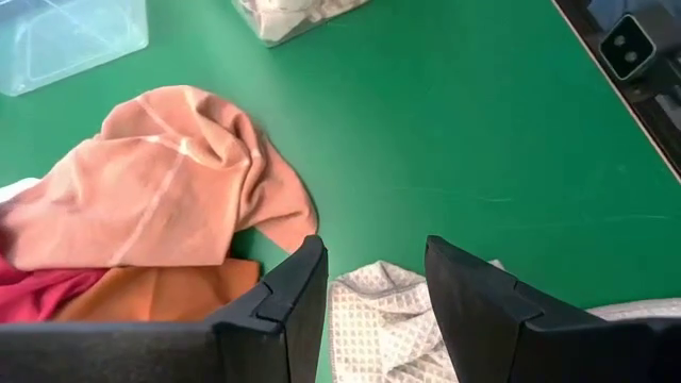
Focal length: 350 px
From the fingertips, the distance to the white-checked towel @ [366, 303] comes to 0.195 m.
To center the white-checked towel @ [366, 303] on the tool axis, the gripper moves 0.009 m to the right and 0.130 m down.
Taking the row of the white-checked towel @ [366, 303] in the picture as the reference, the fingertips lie above it.
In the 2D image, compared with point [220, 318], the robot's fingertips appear higher.
